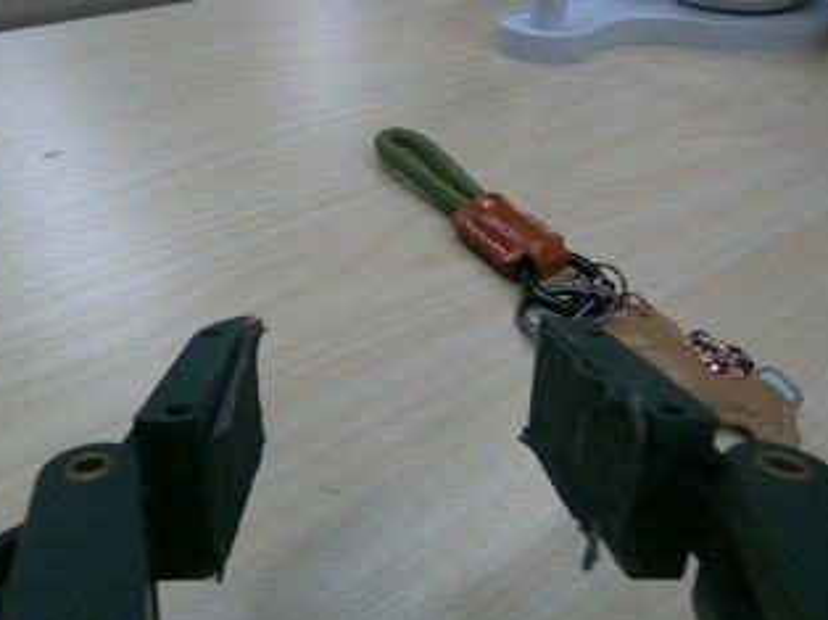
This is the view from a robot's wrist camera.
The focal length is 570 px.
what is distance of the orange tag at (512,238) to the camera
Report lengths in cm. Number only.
18.7
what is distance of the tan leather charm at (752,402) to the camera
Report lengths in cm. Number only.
14.5
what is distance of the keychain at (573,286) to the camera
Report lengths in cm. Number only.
17.7
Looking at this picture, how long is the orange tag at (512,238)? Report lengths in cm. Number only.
4.1
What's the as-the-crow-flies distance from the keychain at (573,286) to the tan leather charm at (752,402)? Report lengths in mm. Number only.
56
